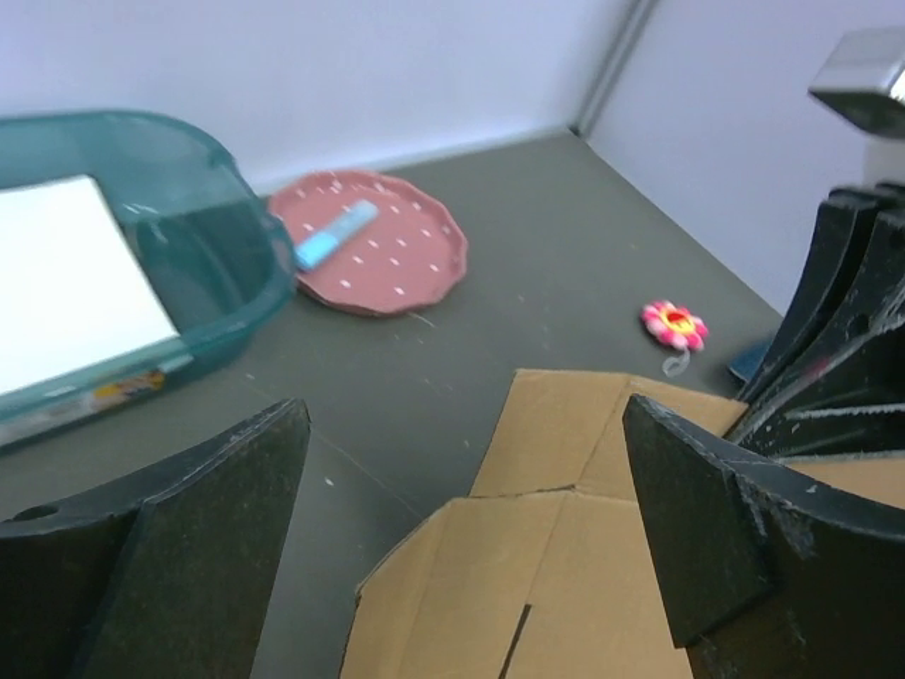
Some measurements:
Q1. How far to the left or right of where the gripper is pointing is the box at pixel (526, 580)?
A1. The side-to-side move that centers the gripper on the box at pixel (526, 580) is 1.1 inches right.

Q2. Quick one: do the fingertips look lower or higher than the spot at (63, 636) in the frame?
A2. In the frame, the fingertips appear higher than the spot at (63, 636).

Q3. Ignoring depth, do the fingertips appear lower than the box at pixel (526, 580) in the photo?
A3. No.

